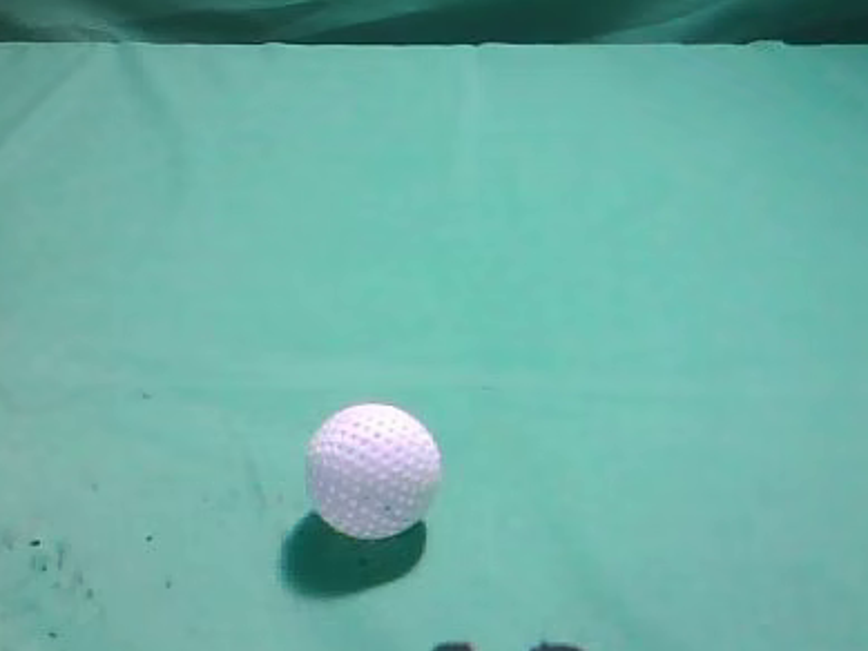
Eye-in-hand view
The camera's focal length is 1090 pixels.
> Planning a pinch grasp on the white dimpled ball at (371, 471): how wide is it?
Roughly 4.0 centimetres.
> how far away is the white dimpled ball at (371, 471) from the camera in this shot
Maybe 31.2 centimetres.
